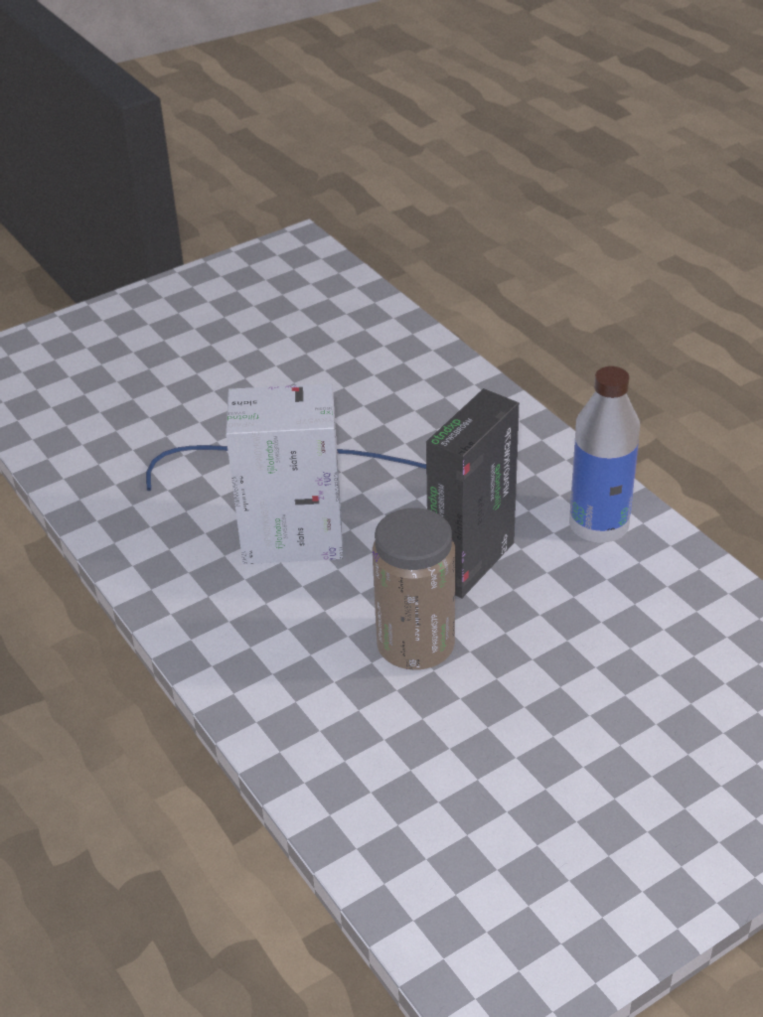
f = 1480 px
nearer the camera? the spot at <394, 187> or the bottle at pixel <604, 460> -> Should be the bottle at pixel <604, 460>.
Depth order question: does the box at pixel <285, 473> come after the spot at <761, 865> going away from the camera? Reply YES or NO. -> YES
What is the distance between the camera and the spot at <291, 480>? -> That's 1.33 meters.
The jar at pixel <414, 588> or the spot at <518, 72>, farther from camera? -> The spot at <518, 72> lies farther out.
